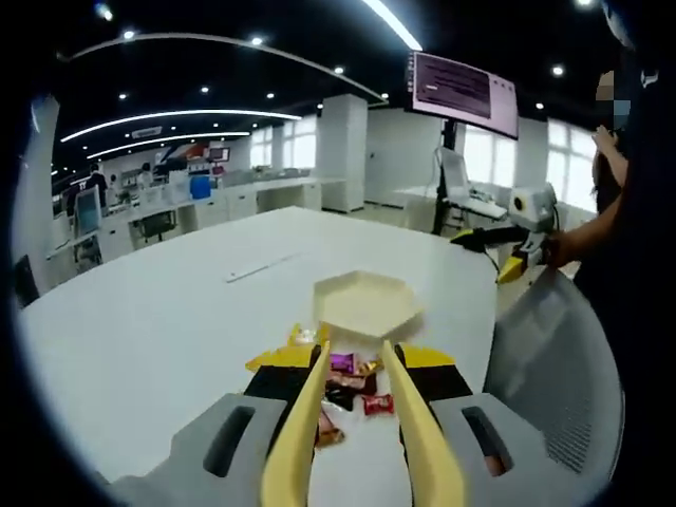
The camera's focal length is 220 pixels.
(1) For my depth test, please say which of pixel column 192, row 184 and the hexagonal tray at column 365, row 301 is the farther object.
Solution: pixel column 192, row 184
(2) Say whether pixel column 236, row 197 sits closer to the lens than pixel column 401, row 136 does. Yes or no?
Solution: yes
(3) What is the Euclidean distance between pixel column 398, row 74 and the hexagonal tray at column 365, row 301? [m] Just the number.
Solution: 4.33
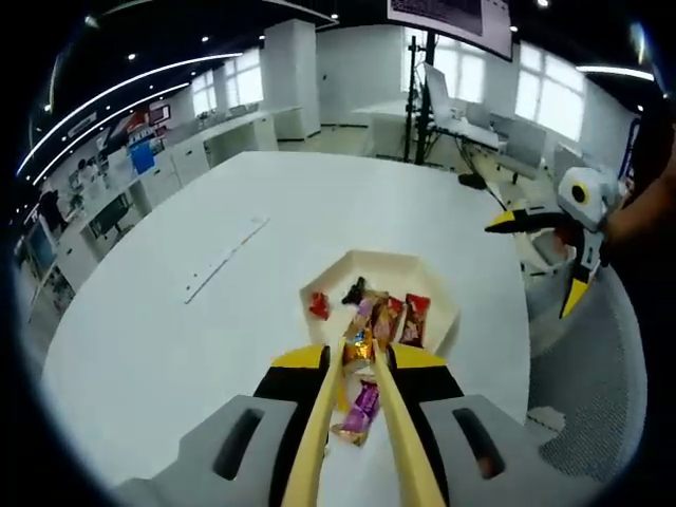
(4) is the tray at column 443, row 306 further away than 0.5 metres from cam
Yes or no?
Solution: no
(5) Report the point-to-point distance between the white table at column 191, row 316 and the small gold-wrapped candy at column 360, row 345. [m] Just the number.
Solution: 0.35
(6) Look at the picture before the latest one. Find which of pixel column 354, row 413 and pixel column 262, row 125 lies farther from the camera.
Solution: pixel column 262, row 125
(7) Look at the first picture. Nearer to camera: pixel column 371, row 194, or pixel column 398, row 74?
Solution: pixel column 398, row 74
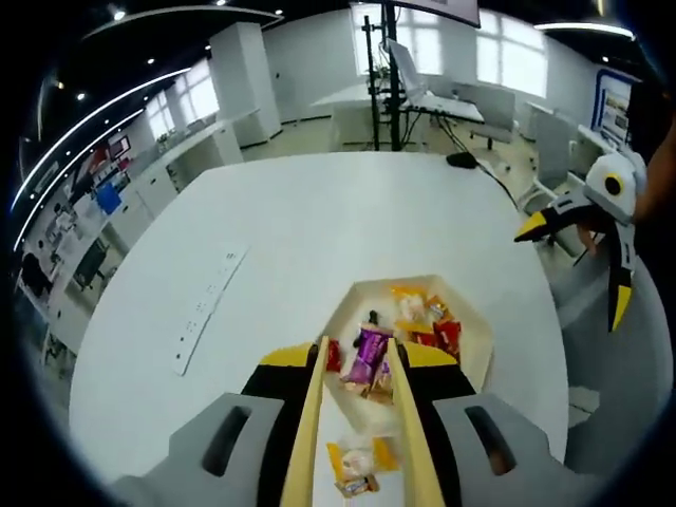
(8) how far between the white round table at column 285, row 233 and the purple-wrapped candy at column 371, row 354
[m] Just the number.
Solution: 0.31
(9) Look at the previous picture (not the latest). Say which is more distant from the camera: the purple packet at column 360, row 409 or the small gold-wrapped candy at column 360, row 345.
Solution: purple packet
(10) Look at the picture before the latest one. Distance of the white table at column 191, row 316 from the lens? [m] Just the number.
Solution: 0.30
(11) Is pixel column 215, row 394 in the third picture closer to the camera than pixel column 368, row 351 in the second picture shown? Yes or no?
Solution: no
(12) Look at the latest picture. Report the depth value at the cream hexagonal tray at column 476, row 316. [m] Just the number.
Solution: 0.24
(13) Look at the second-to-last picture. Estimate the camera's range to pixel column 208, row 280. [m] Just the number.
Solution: 0.37
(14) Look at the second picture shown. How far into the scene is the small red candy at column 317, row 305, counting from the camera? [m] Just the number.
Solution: 0.30
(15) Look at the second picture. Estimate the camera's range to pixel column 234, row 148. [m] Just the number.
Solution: 2.60
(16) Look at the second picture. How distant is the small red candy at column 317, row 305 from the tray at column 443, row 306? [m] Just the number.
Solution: 0.18
